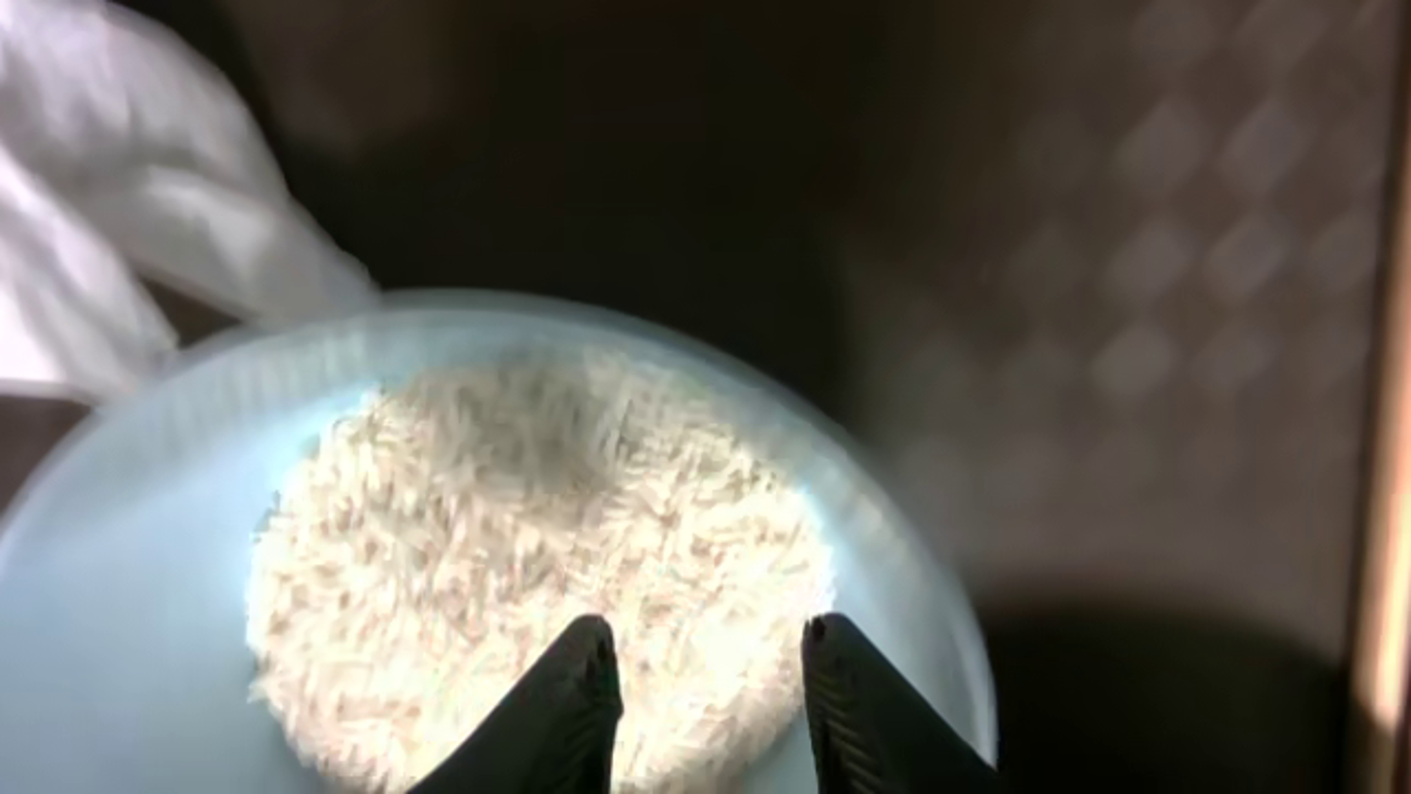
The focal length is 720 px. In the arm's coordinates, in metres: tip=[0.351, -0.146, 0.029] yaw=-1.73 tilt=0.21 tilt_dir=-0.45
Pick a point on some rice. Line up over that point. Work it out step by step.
Rice: pixel (530, 530)
Where the gripper would land: (695, 556)
Error right in the picture ≈ -0.027 m
Error up in the picture ≈ 0.006 m
Picture right, in the arm's axes = (cos(yaw), sin(yaw)) = (cos(-1.73), sin(-1.73)) = (-0.159, -0.987)
Picture up, in the arm's axes = (-sin(yaw), cos(yaw)) = (0.987, -0.159)
Move = error right × picture right + error up × picture up = -0.027 × (-0.159, -0.987) + 0.006 × (0.987, -0.159) = (0.010, 0.026) m
Target = tip + move = (0.351, -0.146) + (0.010, 0.026) = (0.361, -0.120) m
Distance to move = √(0.010² + 0.026²) = 0.028 m
Already lined up (within 0.02 m)? 0.028 ≥ 0.02, so no
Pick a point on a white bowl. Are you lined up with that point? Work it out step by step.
White bowl: pixel (133, 462)
Where the gripper would land: (695, 556)
Error right in the picture ≈ -0.078 m
Error up in the picture ≈ 0.023 m
Picture right, in the arm's axes = (cos(yaw), sin(yaw)) = (cos(-1.73), sin(-1.73)) = (-0.159, -0.987)
Picture up, in the arm's axes = (-sin(yaw), cos(yaw)) = (0.987, -0.159)
Move = error right × picture right + error up × picture up = -0.078 × (-0.159, -0.987) + 0.023 × (0.987, -0.159) = (0.035, 0.073) m
Target = tip + move = (0.351, -0.146) + (0.035, 0.073) = (0.386, -0.073) m
Distance to move = √(0.035² + 0.073²) = 0.081 m
Lined up (within 0.02 m)? 0.081 ≥ 0.02, so no
